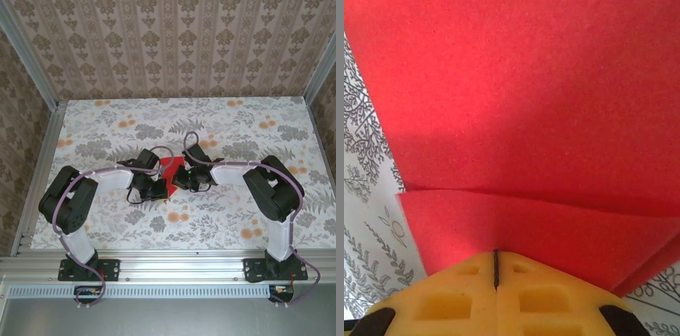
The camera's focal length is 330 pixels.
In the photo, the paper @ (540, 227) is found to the right of the gripper.
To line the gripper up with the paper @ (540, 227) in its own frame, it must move 0.7 in up.
